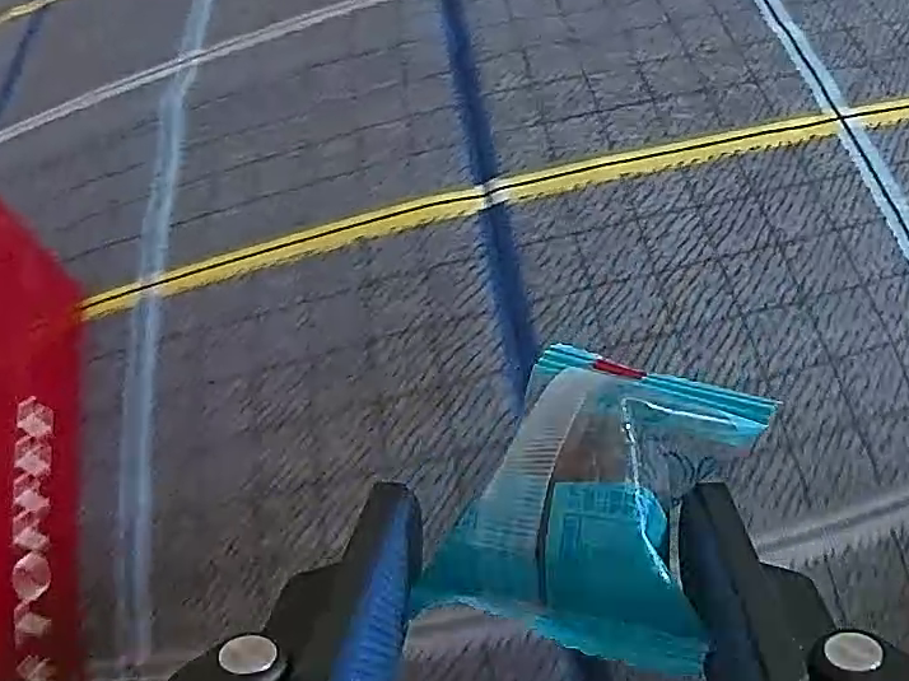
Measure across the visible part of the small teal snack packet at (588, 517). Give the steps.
True size ≈ 4.2 cm
Endpoints: (556, 643), (628, 368)
Size in pixels = √((628 - 556)² + (643 - 368)²) = 284 px
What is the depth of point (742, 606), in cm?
8.2
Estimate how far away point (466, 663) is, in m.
0.14
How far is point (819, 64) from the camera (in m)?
0.22
